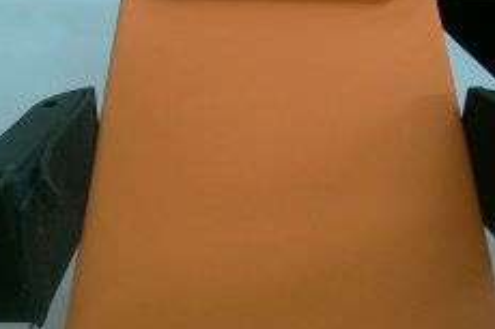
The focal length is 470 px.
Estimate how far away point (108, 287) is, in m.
0.08
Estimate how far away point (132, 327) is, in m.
0.07
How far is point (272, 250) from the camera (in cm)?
7.9
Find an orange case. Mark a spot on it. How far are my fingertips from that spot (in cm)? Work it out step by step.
Where the fingertips would meet: at (269, 140), depth ~ 11.4 cm
Orange case: at (283, 250), depth ~ 7.9 cm
Ahead = object depth - fingertip depth = 7.9 - 11.4 = -3.5 cm
Right of the fingertips ~ -0.1 cm
Down from the fingertips ~ 1.6 cm
Total distance = sqrt(ahead**2 + right**2 + down**2) = sqrt((-3.5)**2 + (-0.1)**2 + 1.6**2) = 3.8 cm
